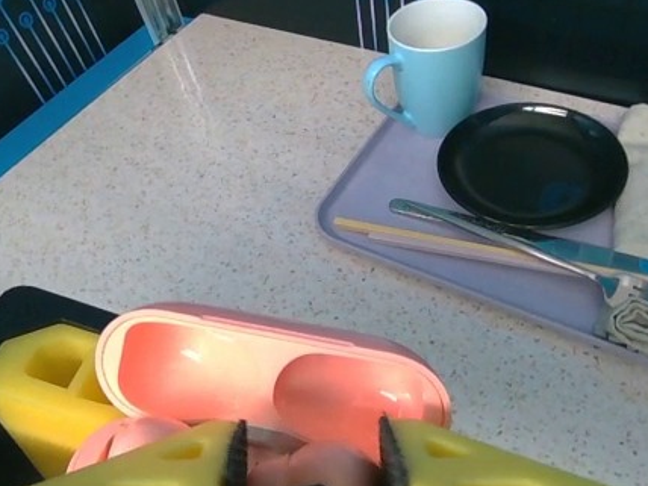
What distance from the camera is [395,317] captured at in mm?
451

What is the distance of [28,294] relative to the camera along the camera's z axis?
0.409ft

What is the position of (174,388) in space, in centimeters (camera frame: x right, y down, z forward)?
(-2.6, 2.5, 10.3)

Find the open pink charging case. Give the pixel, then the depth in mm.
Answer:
[270, 368], 99 mm

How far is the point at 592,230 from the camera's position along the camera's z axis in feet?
1.522

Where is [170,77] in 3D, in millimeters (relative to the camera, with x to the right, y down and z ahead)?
(-188, -201, 711)

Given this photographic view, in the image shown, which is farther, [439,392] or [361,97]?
[361,97]

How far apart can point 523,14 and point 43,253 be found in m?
0.505

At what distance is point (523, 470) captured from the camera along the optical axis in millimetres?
73

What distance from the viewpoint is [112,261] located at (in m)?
0.533

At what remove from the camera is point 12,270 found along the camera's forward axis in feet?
1.794

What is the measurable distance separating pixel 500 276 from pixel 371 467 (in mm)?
387

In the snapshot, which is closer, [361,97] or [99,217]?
[99,217]

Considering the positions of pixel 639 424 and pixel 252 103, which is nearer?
pixel 639 424

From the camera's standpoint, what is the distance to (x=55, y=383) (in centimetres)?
11.6

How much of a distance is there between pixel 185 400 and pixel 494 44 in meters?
0.572

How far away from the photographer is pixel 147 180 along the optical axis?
0.597 metres

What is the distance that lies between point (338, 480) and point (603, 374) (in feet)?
1.206
